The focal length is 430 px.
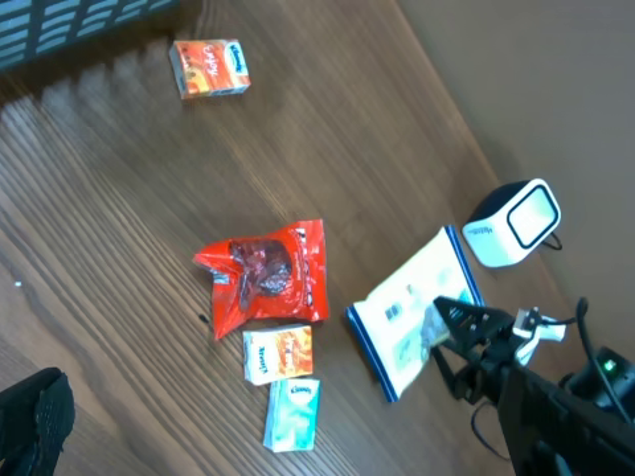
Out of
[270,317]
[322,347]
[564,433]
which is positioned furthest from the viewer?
[322,347]

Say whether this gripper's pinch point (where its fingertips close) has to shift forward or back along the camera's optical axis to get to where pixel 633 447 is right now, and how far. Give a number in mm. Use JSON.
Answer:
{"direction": "back", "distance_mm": 31}

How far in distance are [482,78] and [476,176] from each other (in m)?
0.149

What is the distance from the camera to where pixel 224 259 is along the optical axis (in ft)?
1.326

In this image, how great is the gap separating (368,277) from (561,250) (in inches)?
16.76

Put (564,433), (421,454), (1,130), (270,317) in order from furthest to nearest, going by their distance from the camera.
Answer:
(421,454) > (270,317) > (1,130) > (564,433)

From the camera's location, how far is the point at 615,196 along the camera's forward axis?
0.667 meters

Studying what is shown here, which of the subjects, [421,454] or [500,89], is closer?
[421,454]

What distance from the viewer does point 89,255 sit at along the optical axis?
37.3 cm

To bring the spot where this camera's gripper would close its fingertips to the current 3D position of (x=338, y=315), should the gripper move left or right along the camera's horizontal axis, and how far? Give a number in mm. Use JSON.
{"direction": "right", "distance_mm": 32}

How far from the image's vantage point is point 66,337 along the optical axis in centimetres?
35.6

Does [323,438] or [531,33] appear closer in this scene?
[323,438]

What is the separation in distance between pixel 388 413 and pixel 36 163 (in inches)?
19.12

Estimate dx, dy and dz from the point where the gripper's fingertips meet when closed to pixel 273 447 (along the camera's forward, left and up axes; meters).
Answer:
(0.339, 0.038, -0.180)

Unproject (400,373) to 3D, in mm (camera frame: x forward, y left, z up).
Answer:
(556, -105, -173)

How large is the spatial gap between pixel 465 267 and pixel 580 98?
278 millimetres

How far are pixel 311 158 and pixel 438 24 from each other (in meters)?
0.316

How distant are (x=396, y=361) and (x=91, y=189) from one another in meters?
0.405

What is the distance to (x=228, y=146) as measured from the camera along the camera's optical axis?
18.22 inches

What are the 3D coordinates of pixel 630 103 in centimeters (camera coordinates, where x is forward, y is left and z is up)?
(58.1, -40.3, 17.4)

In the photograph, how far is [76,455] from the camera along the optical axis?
0.351 meters

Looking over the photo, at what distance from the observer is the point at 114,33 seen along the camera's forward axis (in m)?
0.403

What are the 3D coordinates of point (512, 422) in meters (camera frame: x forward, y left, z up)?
(0.093, -0.041, -0.039)

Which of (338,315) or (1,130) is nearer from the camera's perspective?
(1,130)

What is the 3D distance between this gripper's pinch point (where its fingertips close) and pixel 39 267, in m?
0.343

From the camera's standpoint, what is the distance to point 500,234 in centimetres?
63.7

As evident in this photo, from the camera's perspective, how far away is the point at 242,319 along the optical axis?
1.395 ft
